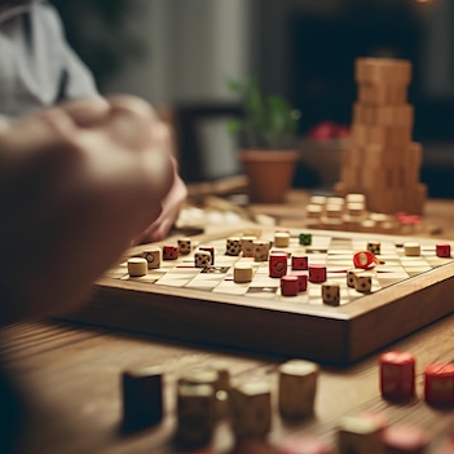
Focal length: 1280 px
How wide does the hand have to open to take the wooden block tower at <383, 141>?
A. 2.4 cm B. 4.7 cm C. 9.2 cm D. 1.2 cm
C. 9.2 cm
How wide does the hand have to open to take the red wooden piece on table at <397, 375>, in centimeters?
2.2 cm
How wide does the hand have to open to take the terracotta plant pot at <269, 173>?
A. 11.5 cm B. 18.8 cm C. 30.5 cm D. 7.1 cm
D. 7.1 cm
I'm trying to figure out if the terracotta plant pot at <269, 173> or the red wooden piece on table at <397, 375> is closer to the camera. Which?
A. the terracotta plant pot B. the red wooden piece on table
B. the red wooden piece on table
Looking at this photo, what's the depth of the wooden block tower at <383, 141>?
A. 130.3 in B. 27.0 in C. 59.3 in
C. 59.3 in
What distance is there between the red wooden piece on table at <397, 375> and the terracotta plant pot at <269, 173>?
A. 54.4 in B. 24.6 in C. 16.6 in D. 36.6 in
D. 36.6 in
